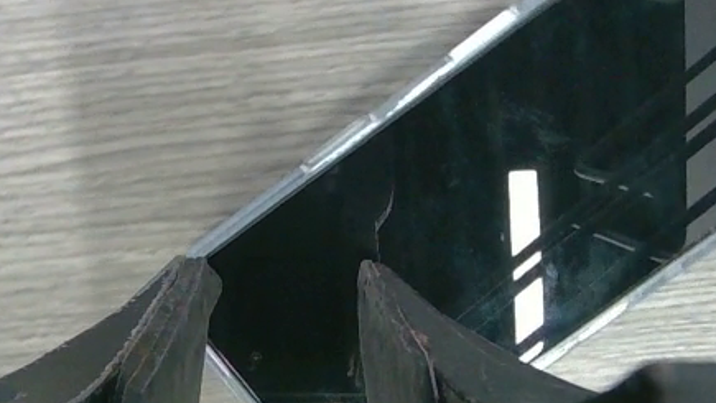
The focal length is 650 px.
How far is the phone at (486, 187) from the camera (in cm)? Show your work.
True size ≈ 7.7 cm
Endpoints: (413, 86), (592, 332)
Size in the image = √((592 - 413)² + (332 - 86)²) = 304 px
Distance = focal length · true size / size in the image = 650 · 7.7 / 304 = 16.5 cm
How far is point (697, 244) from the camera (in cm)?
15.9
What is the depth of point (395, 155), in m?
0.16
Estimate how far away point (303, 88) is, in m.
0.16
